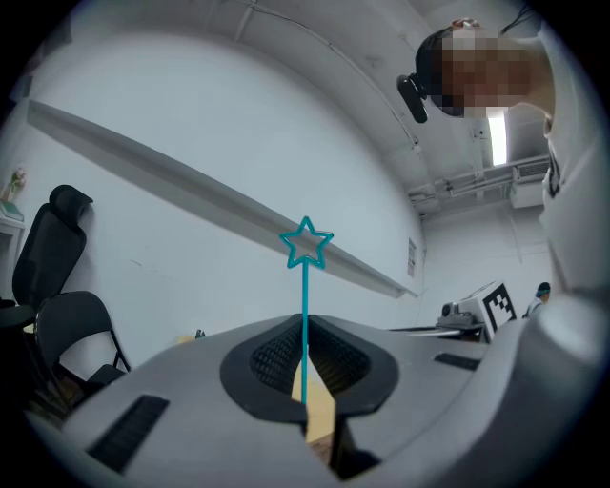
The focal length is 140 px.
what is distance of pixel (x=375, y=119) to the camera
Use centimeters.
137.8 cm
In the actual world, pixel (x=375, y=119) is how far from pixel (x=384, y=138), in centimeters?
31.7 cm
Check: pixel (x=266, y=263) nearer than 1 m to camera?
yes
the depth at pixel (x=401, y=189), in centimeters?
213.1 cm
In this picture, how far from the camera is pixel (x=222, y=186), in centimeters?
62.8 cm
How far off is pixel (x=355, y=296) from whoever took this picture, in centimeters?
131.3 cm
